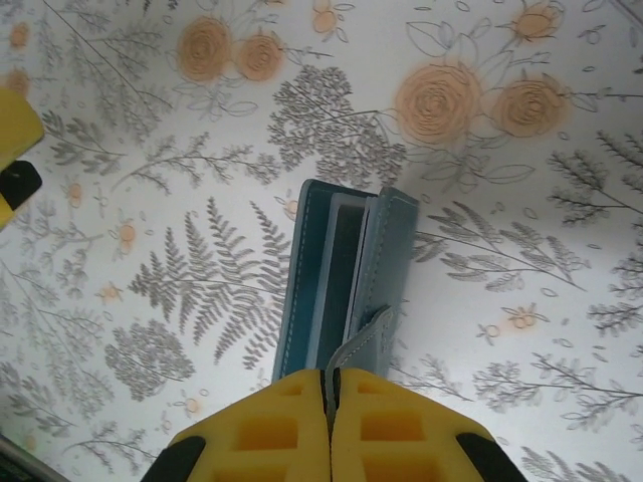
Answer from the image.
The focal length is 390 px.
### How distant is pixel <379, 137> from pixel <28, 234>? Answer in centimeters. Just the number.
28.0

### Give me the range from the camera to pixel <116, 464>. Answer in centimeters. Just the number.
27.3

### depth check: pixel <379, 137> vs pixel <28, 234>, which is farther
pixel <28, 234>

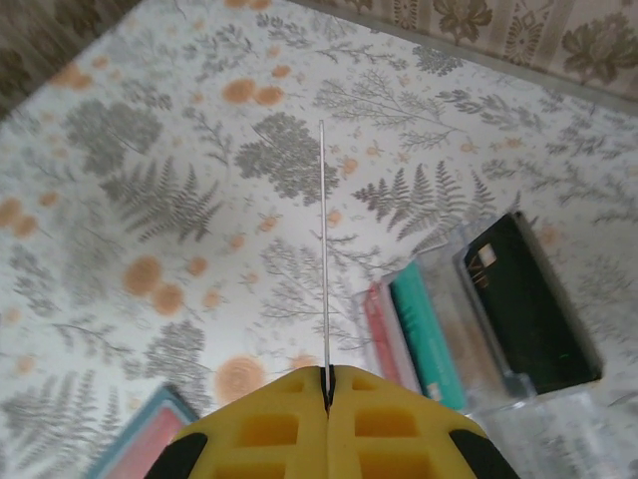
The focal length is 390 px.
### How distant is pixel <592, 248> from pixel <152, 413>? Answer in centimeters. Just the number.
37.2

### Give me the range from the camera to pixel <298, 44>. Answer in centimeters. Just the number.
47.4

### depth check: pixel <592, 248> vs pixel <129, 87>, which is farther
pixel <129, 87>

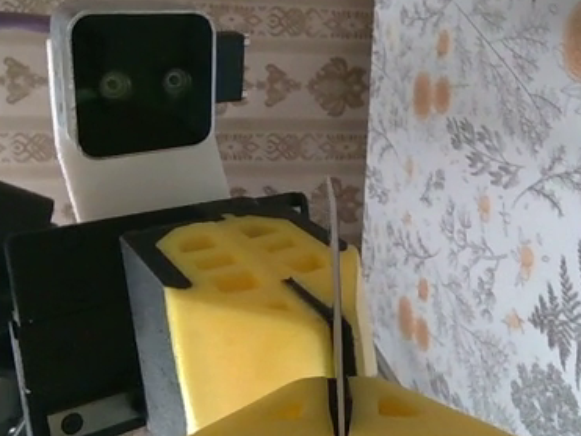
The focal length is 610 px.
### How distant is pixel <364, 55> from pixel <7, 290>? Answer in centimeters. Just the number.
54.0

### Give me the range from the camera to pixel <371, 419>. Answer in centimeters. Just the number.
7.7

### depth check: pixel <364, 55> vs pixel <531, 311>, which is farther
pixel <364, 55>

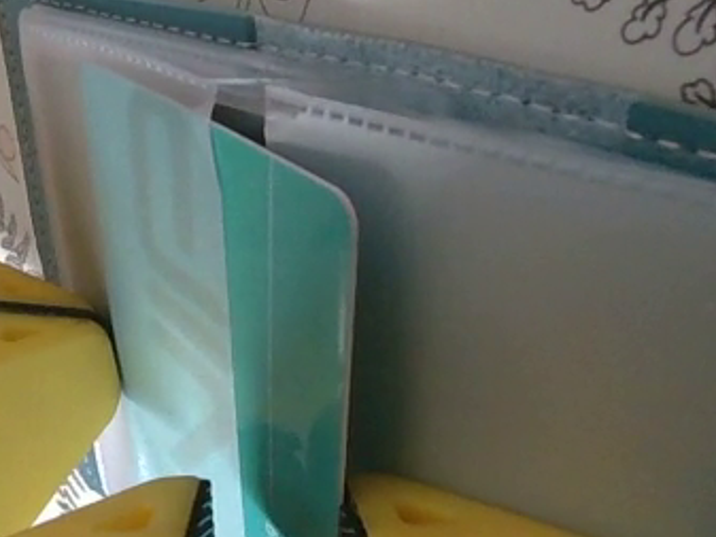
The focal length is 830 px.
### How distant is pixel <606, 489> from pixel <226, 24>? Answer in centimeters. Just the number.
6.4

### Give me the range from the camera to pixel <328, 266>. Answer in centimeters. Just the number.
7.7

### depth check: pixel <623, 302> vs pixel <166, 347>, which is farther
pixel <166, 347>

